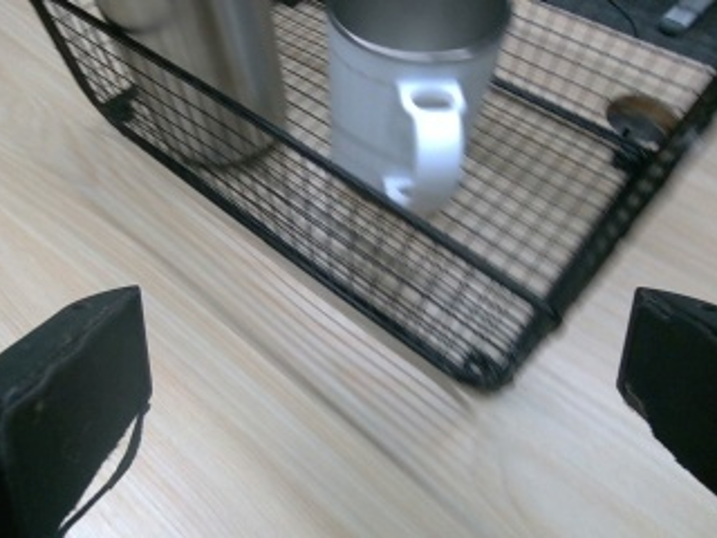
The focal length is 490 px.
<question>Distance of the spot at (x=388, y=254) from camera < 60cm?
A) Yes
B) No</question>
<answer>A</answer>
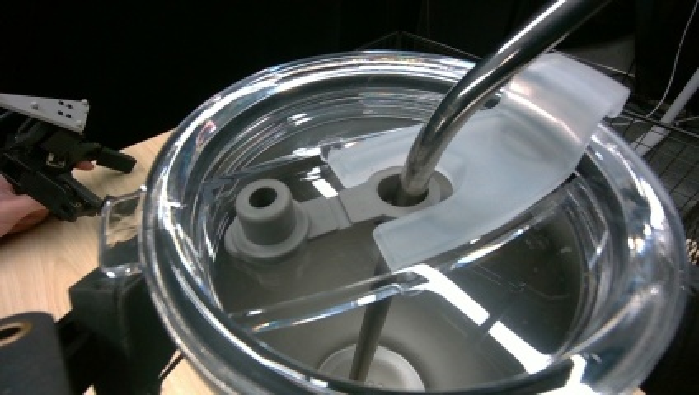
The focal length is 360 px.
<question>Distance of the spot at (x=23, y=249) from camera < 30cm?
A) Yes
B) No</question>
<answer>B</answer>
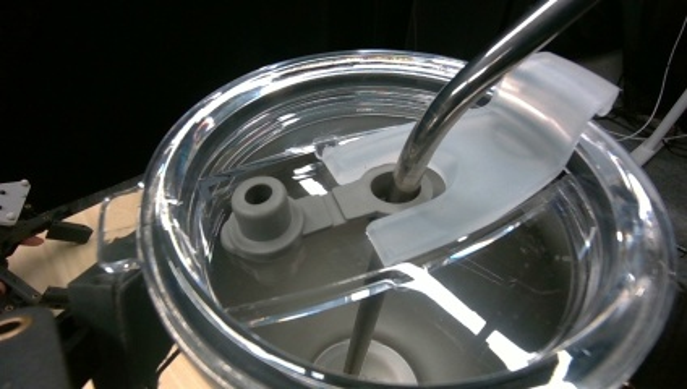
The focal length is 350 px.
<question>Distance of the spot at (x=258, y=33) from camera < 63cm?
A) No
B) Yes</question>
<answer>A</answer>
